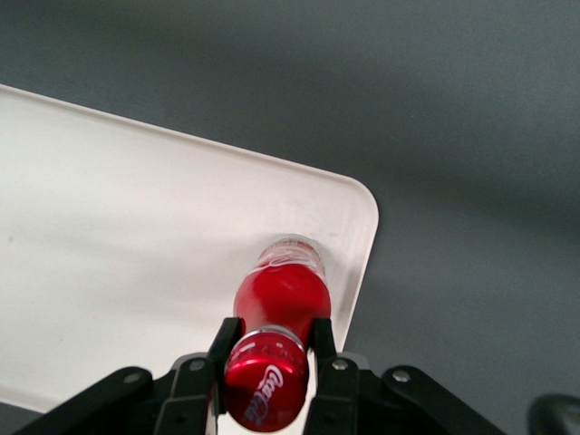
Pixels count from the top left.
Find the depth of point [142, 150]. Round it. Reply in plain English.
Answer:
I'd say 30 cm.
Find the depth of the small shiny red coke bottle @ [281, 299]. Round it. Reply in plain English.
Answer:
I'd say 15 cm.
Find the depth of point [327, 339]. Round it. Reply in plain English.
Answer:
I'd say 13 cm.
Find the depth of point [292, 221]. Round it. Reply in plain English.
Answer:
I'd say 30 cm.
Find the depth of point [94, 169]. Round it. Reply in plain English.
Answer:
I'd say 30 cm.
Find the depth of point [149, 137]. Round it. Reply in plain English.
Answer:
I'd say 30 cm.
